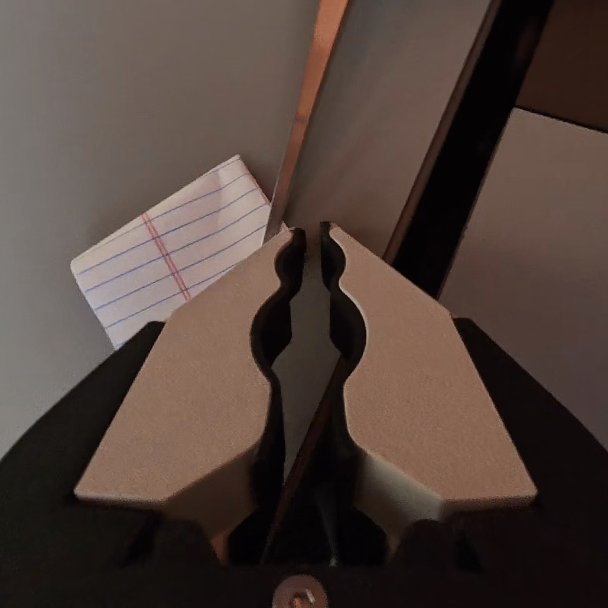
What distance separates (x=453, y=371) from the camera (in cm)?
8.4

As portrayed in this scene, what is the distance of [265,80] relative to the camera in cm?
17.1

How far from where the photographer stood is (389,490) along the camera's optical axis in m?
0.07

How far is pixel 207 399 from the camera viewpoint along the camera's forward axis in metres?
0.08

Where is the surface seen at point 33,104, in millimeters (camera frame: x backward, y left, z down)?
(-188, 107, -80)

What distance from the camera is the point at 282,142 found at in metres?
0.17

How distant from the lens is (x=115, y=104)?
181mm

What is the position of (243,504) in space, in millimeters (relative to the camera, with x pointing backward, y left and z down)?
(-74, 9, 30)

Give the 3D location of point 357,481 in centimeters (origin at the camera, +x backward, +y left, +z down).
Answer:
(-7.3, -0.8, 2.6)

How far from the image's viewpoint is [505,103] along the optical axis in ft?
0.51

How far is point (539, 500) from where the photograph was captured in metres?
0.07

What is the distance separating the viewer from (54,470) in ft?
0.23
